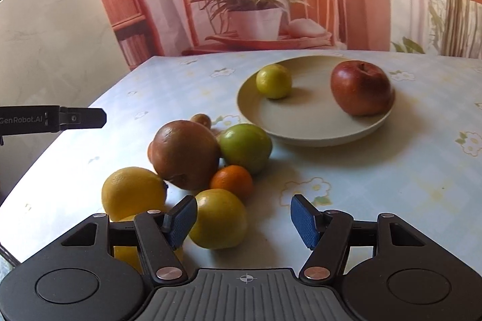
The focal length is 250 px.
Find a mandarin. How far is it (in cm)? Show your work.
Location: (231, 180)
Edges: (215, 173), (253, 187)
Apparent size = √((253 - 215)² + (187 - 173)²) = 40 px
Actual size ≈ 3.3 cm
Depth = focal length × actual size / apparent size = 250 × 3.3 / 40 = 20.6 cm
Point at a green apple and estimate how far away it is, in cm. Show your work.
Location: (244, 146)
Edges: (218, 134), (269, 157)
Apparent size = √((269 - 218)² + (157 - 134)²) = 56 px
Actual size ≈ 5.1 cm
Depth = focal length × actual size / apparent size = 250 × 5.1 / 56 = 22.8 cm
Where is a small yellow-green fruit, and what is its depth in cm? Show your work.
Location: (273, 81)
Edges: (255, 85), (291, 79)
Apparent size = √((291 - 255)² + (85 - 79)²) = 36 px
Actual size ≈ 4.7 cm
Depth = focal length × actual size / apparent size = 250 × 4.7 / 36 = 32.6 cm
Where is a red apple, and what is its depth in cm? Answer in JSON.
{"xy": [361, 87], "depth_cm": 22.7}
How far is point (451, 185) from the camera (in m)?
0.169
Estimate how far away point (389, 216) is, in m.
0.083
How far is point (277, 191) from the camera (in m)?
0.220
